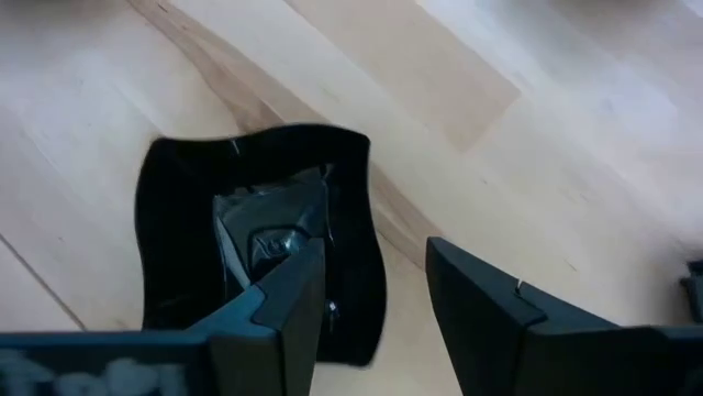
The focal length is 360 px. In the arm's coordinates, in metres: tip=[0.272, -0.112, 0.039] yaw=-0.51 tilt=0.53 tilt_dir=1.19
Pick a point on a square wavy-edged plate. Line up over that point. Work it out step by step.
Square wavy-edged plate: at (254, 242)
Spot straight below the gripper: (382, 255)
Offset right in the image ≈ -0.052 m
Offset up in the image ≈ 0.005 m
Image right, in the arm's axes = (cos(yaw), sin(yaw)) = (cos(-0.51), sin(-0.51)) = (0.873, -0.488)
Image up, in the arm's axes = (-sin(yaw), cos(yaw)) = (0.488, 0.873)
Move = offset right × image right + offset up × image up = -0.052 × (0.873, -0.488) + 0.005 × (0.488, 0.873) = (-0.043, 0.030) m
Target = tip + move = (0.272, -0.112) + (-0.043, 0.030) = (0.229, -0.082) m
Distance to move = √((-0.043)² + 0.030²) = 0.052 m
Lined up before moving (within 0.02 m)? 0.052 ≥ 0.02, so no
